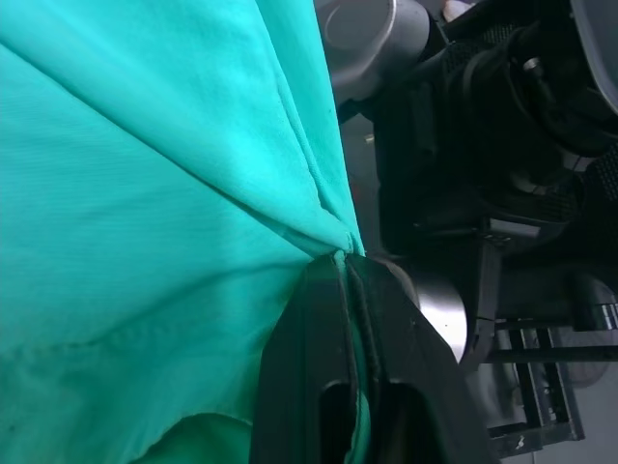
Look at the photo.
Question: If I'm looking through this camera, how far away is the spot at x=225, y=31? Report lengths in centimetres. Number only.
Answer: 9.1

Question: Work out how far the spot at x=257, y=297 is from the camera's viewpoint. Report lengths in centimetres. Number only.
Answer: 8.7

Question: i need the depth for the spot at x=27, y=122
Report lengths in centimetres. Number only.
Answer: 7.4

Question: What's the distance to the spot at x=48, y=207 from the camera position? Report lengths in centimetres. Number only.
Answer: 7.5

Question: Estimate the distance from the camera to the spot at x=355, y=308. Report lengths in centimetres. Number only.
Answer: 7.2

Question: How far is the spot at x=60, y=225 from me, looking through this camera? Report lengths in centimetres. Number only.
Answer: 7.6

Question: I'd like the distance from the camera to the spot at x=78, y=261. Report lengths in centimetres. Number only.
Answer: 7.7

